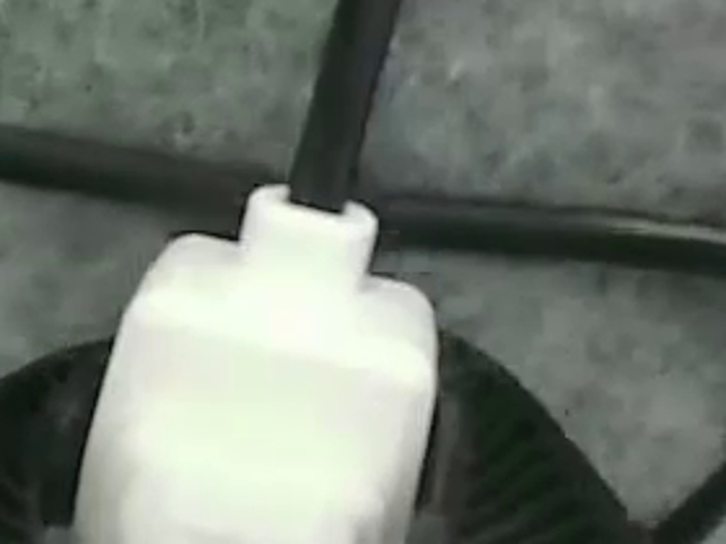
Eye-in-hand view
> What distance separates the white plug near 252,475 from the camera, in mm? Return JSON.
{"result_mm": 107}
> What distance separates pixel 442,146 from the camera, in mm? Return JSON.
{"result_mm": 132}
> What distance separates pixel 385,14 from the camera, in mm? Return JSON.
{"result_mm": 112}
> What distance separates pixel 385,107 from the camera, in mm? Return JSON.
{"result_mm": 131}
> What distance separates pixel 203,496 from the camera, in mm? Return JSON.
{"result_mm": 105}
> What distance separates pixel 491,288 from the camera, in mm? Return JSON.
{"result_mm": 139}
